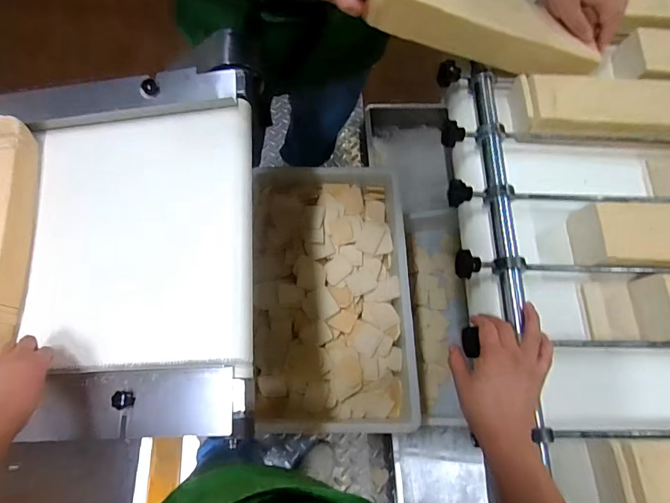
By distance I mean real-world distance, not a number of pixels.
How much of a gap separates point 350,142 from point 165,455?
1266 mm

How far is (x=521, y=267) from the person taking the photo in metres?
0.520

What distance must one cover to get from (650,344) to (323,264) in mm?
685

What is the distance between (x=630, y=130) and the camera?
2.002 ft

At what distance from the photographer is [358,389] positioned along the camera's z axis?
1.026 metres

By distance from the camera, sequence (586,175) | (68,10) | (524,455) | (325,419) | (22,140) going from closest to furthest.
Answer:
(524,455)
(22,140)
(586,175)
(325,419)
(68,10)

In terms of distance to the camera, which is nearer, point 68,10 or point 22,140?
point 22,140

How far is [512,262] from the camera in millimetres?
520

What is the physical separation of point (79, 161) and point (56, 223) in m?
0.108

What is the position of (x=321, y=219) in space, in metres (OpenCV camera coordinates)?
(-0.039, -0.084, 1.094)

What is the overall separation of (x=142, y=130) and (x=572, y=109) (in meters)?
0.638

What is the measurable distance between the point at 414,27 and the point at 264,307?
66.9 cm

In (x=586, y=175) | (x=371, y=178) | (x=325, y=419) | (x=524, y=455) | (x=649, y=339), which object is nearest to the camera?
(x=524, y=455)

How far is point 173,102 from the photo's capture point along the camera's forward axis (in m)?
0.659

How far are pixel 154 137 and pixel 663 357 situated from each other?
0.799m

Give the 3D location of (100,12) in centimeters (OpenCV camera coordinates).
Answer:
(-117.9, -120.0, 197.0)

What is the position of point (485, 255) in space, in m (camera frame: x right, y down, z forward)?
(0.201, 0.005, 0.582)

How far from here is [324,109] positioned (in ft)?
3.864

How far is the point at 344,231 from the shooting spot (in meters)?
1.101

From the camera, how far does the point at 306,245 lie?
3.456 feet

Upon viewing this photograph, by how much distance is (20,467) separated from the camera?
51.87 inches

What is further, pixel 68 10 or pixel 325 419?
pixel 68 10
